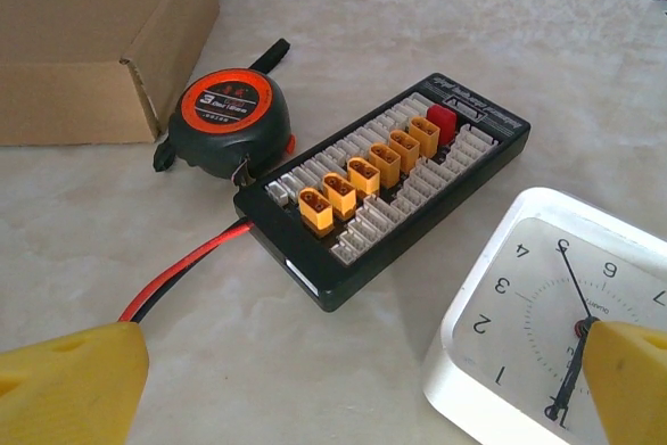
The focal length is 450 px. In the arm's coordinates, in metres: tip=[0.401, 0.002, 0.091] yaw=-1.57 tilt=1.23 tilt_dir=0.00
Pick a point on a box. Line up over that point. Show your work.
Box: at (107, 24)
Going straight down, the gripper lands: below the picture
Gap right in the picture ≈ -0.139 m
Gap up in the picture ≈ 0.188 m
Picture right, in the arm's axes = (cos(yaw), sin(yaw)) = (cos(-1.57), sin(-1.57)) = (0.001, -1.000)
Picture up, in the arm's axes = (-sin(yaw), cos(yaw)) = (1.000, 0.001)
Move = gap right * picture right + gap up * picture up = -0.139 * (0.001, -1.000) + 0.188 * (1.000, 0.001) = (0.188, 0.139) m
New position = tip + move = (0.401, 0.002) + (0.188, 0.139) = (0.589, 0.141) m
Length of the move = sqrt(0.188^2 + 0.139^2) = 0.234 m
Lined up already (within 0.02 m)? 0.234 >= 0.02, so no
